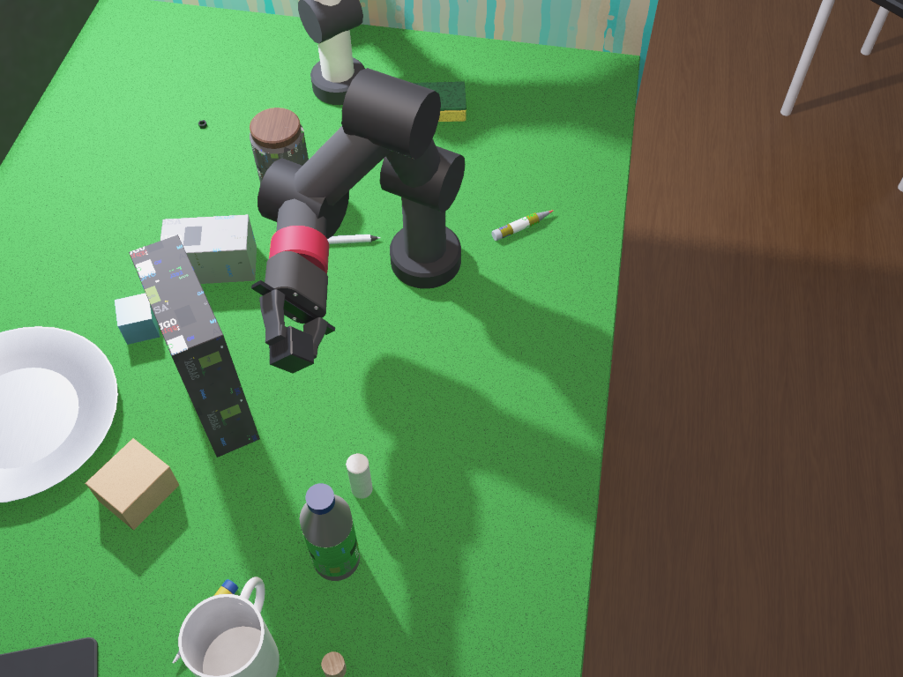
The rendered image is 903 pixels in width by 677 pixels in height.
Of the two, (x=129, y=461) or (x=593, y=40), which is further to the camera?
(x=593, y=40)

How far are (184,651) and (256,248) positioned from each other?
0.62 metres

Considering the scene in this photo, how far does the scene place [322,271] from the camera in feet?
3.72

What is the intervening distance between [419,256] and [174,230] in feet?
1.14

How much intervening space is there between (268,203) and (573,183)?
1.740 feet

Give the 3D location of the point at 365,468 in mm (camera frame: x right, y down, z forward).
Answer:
(-103, 155, 1139)

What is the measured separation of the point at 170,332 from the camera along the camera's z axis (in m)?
1.04

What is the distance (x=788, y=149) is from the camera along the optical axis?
2.58 meters

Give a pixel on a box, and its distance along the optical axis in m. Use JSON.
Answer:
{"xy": [196, 344], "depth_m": 1.034}

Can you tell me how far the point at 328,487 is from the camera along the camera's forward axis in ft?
3.32

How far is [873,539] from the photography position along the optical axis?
1.96 m

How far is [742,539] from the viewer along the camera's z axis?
1.96 metres

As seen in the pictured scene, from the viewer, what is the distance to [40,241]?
56.25 inches

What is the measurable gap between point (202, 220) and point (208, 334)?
0.36 m

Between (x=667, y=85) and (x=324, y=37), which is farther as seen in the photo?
(x=667, y=85)

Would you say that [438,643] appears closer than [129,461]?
Yes

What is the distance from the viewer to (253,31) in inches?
66.82

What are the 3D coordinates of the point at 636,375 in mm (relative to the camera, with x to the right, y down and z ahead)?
(421, 85, 2179)
